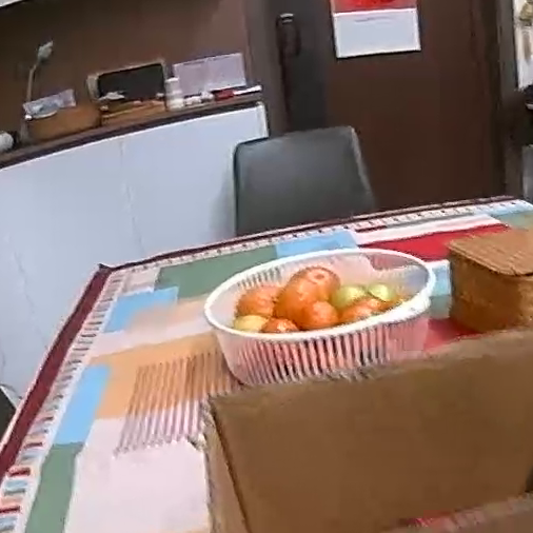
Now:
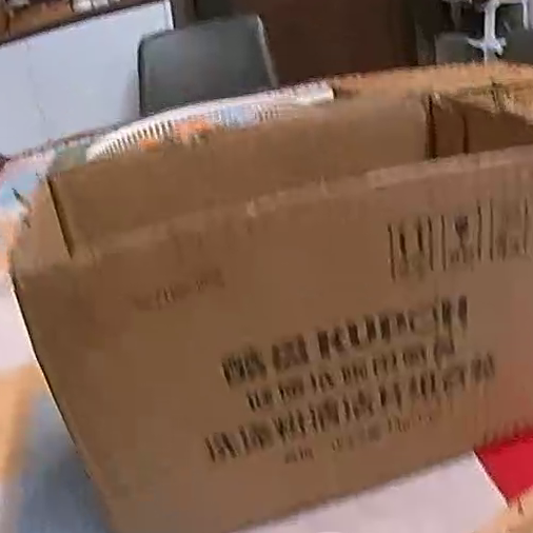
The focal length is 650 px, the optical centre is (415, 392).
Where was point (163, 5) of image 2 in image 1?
[257, 109]
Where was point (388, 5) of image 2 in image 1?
[476, 113]
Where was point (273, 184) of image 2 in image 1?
[426, 415]
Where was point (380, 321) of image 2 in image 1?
out of view
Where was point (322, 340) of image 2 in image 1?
out of view
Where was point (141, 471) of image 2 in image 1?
out of view
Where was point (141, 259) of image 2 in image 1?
out of view
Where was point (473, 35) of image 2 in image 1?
out of view
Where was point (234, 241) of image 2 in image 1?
out of view
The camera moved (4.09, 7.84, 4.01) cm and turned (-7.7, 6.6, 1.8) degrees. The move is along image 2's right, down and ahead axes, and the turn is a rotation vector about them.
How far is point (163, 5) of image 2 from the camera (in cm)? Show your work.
Match in image 1: (257, 109)
Lens distortion: too large to triangulate
Depth ≈ 158.9 cm
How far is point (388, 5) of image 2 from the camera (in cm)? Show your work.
Match in image 1: (476, 113)
Lens distortion: too large to triangulate
Depth ≈ 225.6 cm
